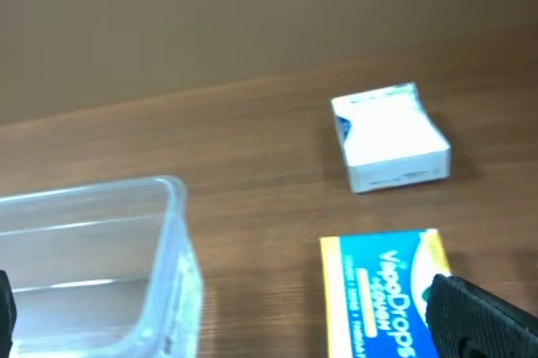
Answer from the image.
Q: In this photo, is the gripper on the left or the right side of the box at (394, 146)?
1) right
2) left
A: 2) left
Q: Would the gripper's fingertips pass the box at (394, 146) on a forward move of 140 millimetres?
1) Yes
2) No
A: 2) No
